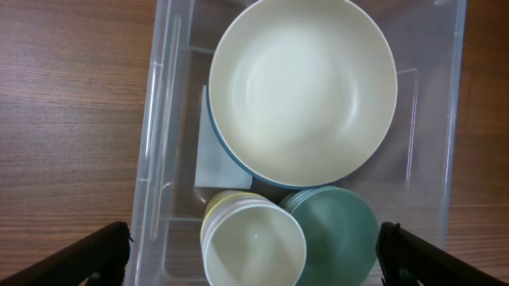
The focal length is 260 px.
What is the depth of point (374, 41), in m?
0.28
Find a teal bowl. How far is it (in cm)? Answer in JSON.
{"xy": [332, 214], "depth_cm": 31.5}
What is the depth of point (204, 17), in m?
0.32
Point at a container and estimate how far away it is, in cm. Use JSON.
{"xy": [400, 181], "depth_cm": 38.8}
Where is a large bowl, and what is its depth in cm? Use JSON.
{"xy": [303, 84], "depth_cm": 31.3}
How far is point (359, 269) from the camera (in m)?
0.29
